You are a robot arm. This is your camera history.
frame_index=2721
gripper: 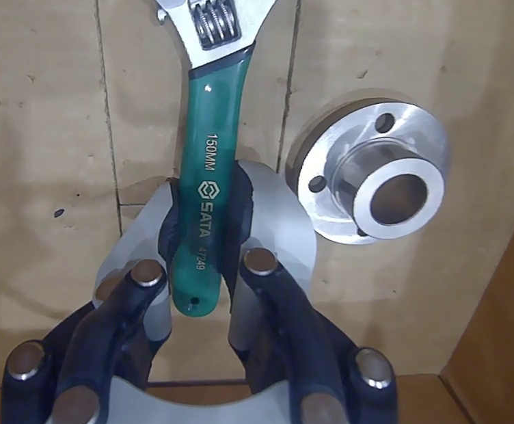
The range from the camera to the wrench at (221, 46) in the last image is 10.5 centimetres.
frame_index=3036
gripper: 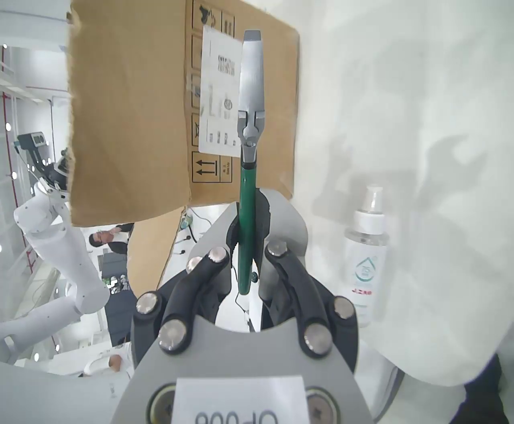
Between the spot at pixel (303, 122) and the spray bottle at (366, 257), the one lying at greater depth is the spot at pixel (303, 122).
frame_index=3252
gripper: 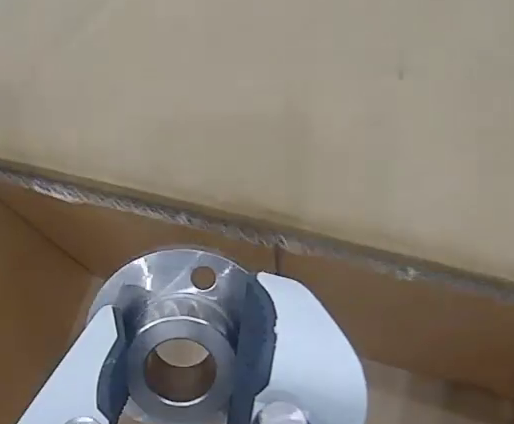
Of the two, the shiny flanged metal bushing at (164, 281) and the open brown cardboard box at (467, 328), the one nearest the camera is the shiny flanged metal bushing.
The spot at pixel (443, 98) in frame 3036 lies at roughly 13.7 centimetres from the camera.
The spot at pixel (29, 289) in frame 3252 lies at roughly 25.3 centimetres from the camera.
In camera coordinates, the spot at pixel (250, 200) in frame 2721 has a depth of 10.3 centimetres.
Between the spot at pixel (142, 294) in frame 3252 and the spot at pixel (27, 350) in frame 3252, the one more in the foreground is the spot at pixel (142, 294) in frame 3252.
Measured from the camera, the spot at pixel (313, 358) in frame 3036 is 5.2 centimetres away.
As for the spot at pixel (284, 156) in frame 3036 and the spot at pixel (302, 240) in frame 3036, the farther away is the spot at pixel (284, 156) in frame 3036.
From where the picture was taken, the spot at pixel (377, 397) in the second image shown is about 18.8 centimetres away.
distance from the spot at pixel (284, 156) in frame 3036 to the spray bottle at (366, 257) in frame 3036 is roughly 16.1 centimetres
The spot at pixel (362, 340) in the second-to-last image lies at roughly 20.3 centimetres from the camera.
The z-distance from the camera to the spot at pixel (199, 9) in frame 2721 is 9.9 centimetres.
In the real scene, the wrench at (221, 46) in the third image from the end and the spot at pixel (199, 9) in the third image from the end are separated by 1.4 centimetres, point to point.
